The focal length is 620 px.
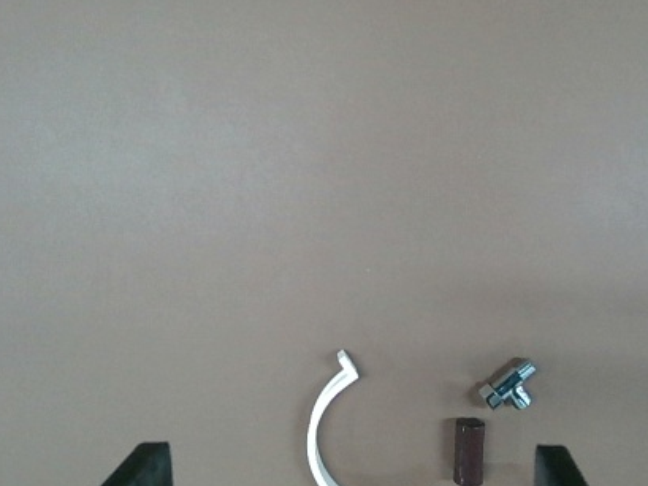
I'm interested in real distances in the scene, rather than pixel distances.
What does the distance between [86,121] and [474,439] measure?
485 mm

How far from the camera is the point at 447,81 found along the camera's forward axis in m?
0.592

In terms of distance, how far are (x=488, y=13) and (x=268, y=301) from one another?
355 millimetres

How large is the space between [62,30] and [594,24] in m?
0.514

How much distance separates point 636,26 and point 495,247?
26.3 cm

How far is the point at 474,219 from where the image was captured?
59.6 centimetres

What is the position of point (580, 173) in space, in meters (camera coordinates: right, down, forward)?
(0.256, -0.070, 0.589)

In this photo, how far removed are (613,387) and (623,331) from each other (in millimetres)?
58

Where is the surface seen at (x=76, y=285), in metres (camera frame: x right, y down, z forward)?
(-0.235, 0.041, 0.618)

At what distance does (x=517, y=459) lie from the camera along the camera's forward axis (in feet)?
1.980

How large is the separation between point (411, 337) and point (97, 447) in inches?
12.80

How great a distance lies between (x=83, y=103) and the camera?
61.0cm

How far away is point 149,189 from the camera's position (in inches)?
24.04

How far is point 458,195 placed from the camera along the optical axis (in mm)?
596

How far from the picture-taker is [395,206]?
600 mm

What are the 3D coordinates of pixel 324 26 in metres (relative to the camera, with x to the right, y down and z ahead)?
(0.001, -0.209, 0.596)

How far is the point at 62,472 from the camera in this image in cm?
62.6

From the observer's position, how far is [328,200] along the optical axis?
0.603 m
